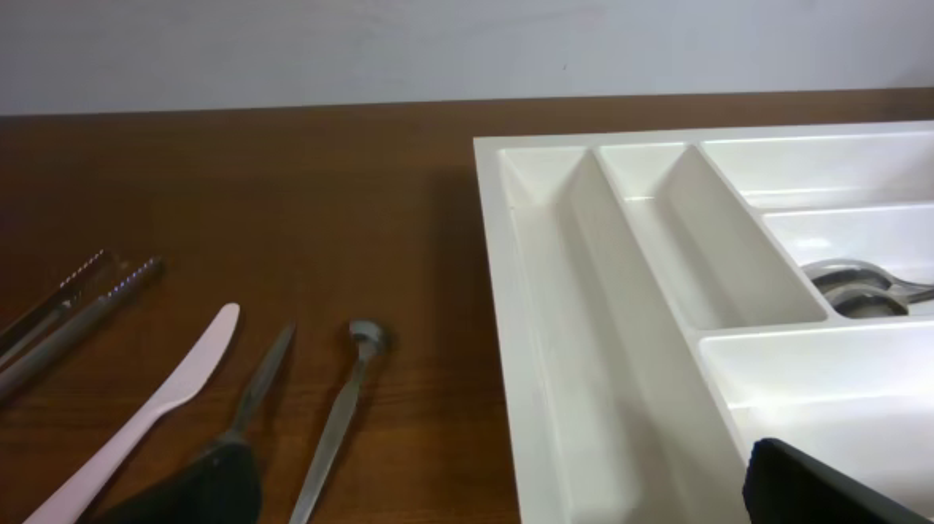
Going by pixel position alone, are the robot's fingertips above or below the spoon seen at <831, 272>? The robot's fingertips appear below the spoon seen at <831, 272> in the 2D image.
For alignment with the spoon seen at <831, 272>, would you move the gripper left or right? I'd say right.
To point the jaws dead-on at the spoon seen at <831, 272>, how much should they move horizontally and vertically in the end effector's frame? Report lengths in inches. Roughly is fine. Go 9 in right and 3 in down.
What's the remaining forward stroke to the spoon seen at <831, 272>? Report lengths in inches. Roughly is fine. 10 in forward.
